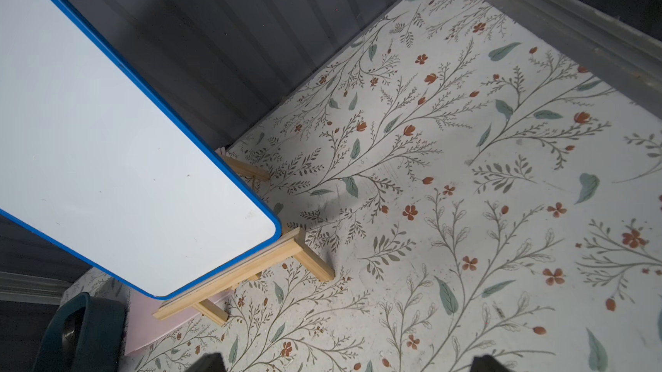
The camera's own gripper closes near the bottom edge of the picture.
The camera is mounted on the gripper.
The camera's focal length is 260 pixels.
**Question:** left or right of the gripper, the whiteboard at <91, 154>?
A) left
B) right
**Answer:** A) left

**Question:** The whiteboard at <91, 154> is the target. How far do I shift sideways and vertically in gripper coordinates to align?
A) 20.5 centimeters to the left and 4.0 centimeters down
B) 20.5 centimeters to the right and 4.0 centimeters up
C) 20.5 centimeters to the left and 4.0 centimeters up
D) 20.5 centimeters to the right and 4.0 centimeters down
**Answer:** C) 20.5 centimeters to the left and 4.0 centimeters up

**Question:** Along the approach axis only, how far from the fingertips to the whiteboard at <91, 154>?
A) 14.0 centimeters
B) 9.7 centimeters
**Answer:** A) 14.0 centimeters

